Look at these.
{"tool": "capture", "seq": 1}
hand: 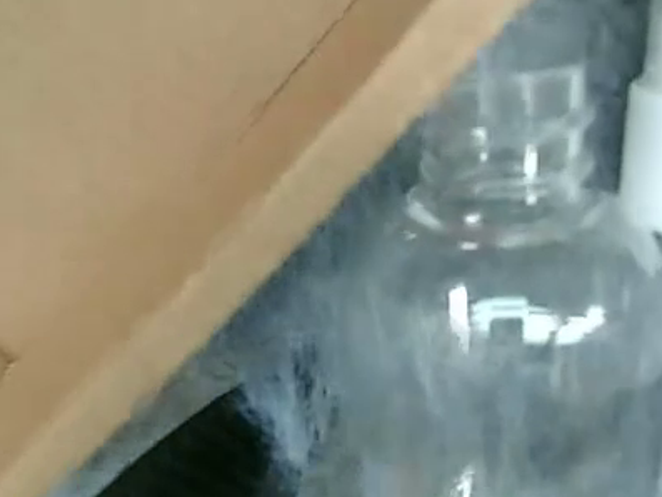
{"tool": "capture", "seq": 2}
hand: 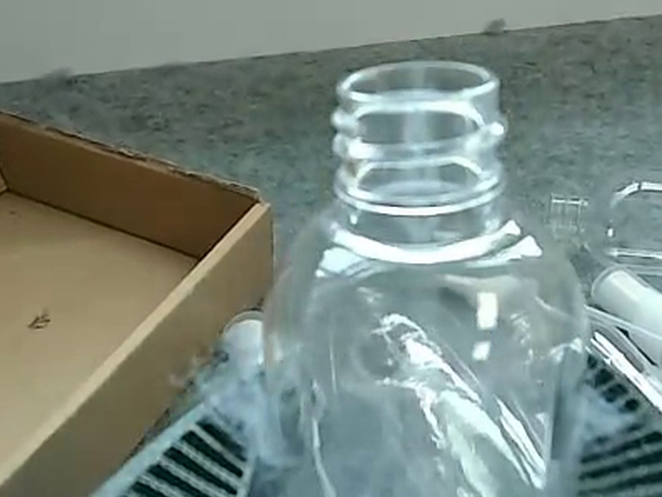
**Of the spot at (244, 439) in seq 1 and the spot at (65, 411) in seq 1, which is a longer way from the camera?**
spot at (244, 439) in seq 1

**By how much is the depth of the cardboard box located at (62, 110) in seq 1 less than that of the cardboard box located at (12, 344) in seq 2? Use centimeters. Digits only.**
16.9

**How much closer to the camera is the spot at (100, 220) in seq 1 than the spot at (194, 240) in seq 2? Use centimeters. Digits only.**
19.0

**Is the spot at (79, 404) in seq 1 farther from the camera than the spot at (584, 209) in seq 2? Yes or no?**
no

